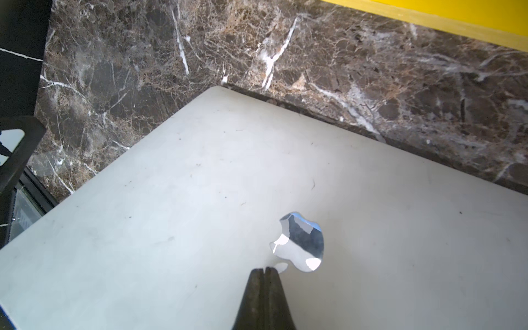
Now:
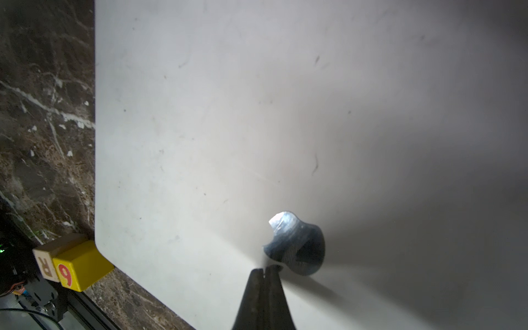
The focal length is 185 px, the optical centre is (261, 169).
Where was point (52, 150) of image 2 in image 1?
hidden
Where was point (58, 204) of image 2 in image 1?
hidden
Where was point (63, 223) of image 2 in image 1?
hidden
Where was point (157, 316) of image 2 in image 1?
hidden
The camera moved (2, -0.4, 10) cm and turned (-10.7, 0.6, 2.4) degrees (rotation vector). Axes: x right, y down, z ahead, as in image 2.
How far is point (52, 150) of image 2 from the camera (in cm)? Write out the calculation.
In image 1: hidden, so can't triangulate
Depth by eye ≈ 18.0 cm
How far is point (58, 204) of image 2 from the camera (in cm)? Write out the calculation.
In image 1: hidden, so can't triangulate
Depth by eye ≈ 19.9 cm
